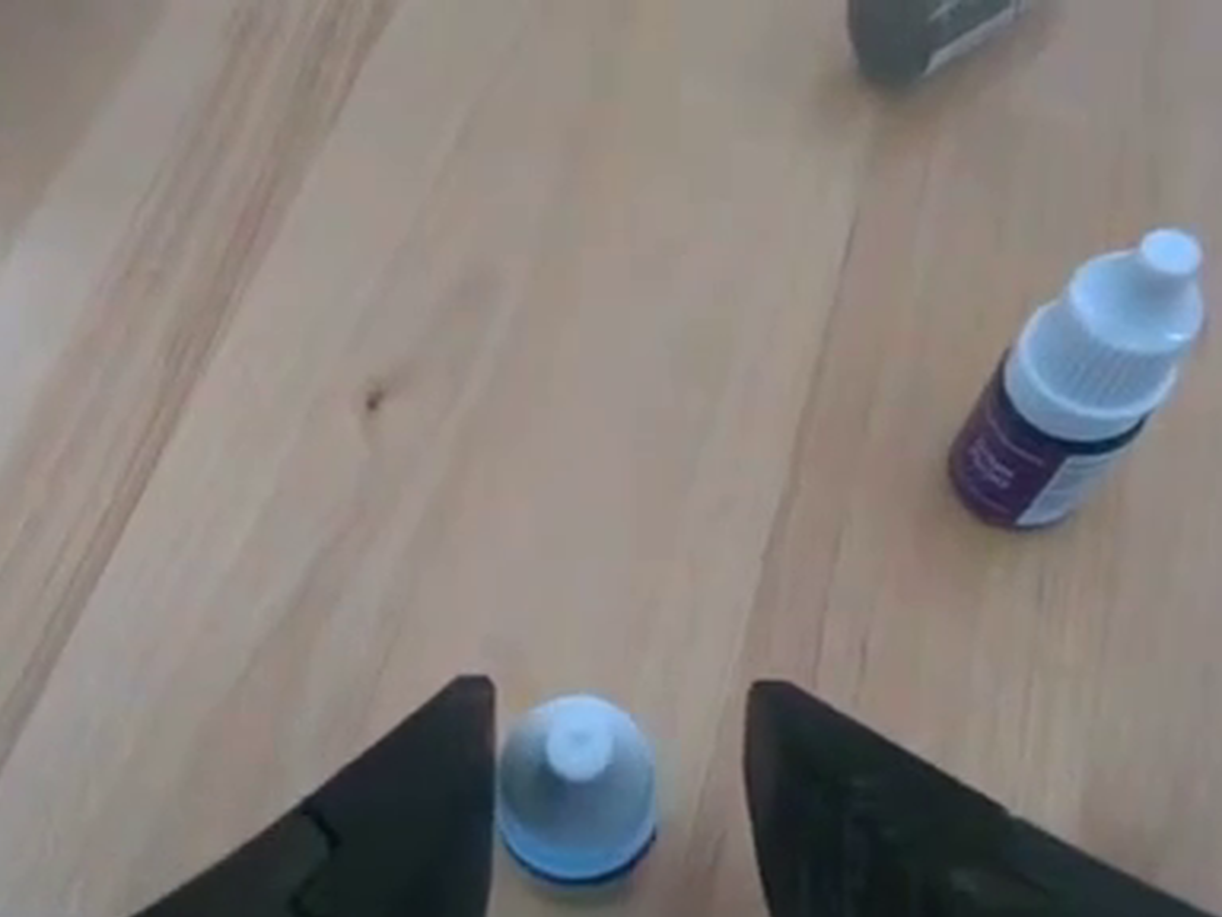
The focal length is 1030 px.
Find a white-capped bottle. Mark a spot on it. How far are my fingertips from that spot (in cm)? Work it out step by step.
Where the fingertips would meet: pixel (622, 748), depth: about 10.9 cm
White-capped bottle: pixel (1083, 383), depth: about 11.7 cm
Ahead = object depth - fingertip depth = 11.7 - 10.9 = 0.8 cm
Right of the fingertips: about 5.4 cm
Down from the fingertips: about -4.0 cm
Total distance = sqrt(ahead^2 + right^2 + down^2) = sqrt(0.8^2 + 5.4^2 + (-4.0)^2) = 6.8 cm
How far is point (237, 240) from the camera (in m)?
0.177
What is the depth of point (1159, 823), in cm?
12.8
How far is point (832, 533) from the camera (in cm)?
14.7
